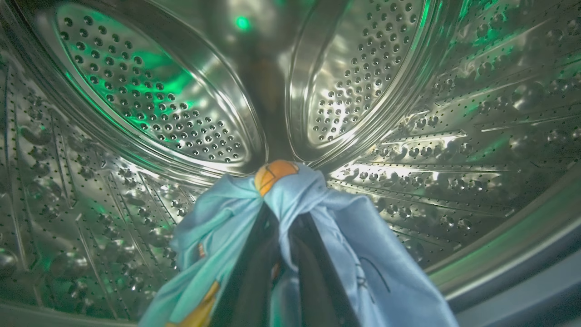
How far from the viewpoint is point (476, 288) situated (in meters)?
0.13

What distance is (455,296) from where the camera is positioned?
133 mm

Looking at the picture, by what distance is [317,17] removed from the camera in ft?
0.84

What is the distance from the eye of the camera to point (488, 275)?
0.13 metres

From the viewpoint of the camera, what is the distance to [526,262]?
0.12m

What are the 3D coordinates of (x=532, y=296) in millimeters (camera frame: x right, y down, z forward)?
(124, 62, 106)

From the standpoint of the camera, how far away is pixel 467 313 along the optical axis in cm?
12.5

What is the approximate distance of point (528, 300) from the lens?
4.21 inches

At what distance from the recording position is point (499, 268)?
4.86 inches

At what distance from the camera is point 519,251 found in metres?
0.12
